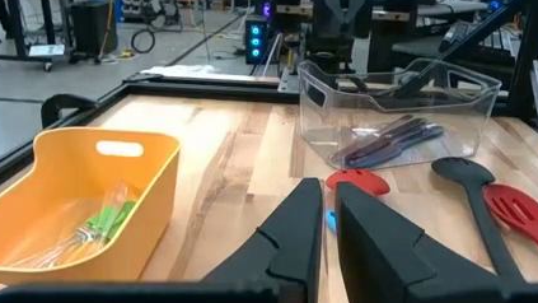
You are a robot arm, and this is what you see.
The slotted spatula at (514, 208) is placed, relative to the orange tray at (88, 157), to the right in this shot.
Vertical direction of the orange tray at (88, 157) from the slotted spatula at (514, 208) in the frame: up
